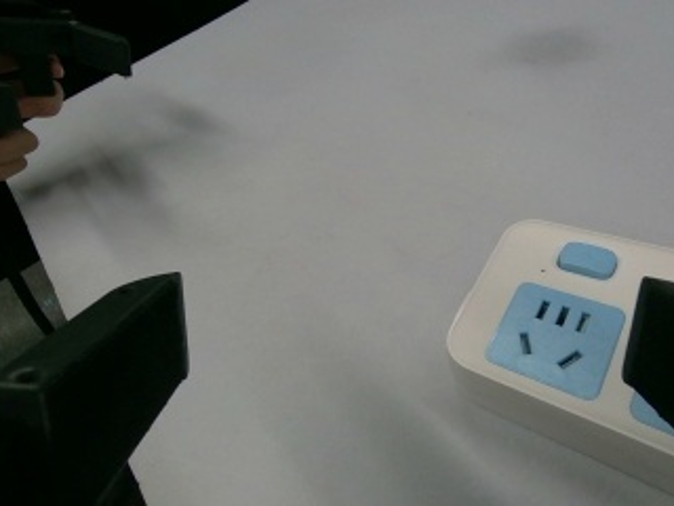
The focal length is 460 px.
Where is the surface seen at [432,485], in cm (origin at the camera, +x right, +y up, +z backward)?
(3.2, -7.9, -15.3)

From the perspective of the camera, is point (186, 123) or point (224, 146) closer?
point (224, 146)

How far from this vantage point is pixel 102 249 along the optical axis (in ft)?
1.021

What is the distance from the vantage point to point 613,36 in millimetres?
288

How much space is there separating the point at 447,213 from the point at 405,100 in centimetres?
12.0

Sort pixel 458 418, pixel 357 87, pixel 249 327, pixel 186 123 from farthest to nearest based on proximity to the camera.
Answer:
pixel 186 123
pixel 357 87
pixel 249 327
pixel 458 418

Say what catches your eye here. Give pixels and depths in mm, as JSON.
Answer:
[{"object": "strip", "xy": [584, 338], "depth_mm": 139}]

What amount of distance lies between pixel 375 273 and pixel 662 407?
0.492 ft

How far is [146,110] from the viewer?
0.449 metres

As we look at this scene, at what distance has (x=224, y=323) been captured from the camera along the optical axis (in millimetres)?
232

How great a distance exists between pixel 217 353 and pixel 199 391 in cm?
1.9

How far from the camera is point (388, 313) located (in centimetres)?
20.4

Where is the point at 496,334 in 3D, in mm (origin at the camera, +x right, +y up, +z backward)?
(53, -27, -149)

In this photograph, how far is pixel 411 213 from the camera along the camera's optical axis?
241 millimetres

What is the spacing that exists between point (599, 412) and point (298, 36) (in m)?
0.434

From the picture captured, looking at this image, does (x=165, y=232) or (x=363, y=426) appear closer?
(x=363, y=426)

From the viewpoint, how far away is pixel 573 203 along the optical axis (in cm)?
21.1

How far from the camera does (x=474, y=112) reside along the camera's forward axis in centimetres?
28.2
